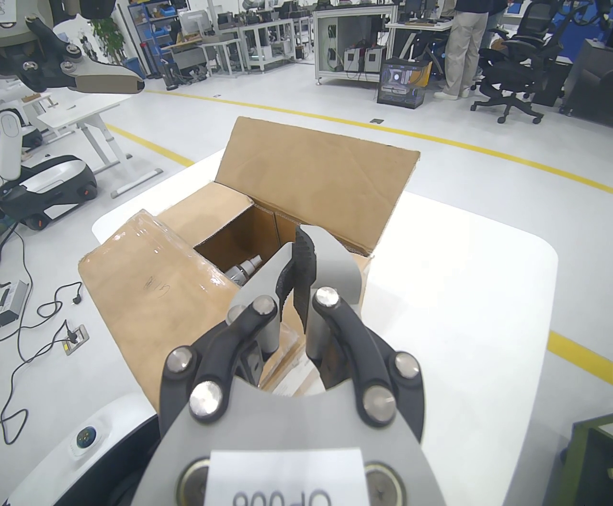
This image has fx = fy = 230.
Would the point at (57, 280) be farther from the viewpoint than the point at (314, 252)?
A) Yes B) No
A) Yes
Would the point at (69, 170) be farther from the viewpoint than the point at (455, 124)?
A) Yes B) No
B) No
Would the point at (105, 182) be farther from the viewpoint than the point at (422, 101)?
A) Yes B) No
B) No
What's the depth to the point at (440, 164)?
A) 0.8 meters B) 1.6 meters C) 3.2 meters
B) 1.6 meters
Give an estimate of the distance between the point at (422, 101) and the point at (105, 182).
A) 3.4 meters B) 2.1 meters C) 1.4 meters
A) 3.4 meters
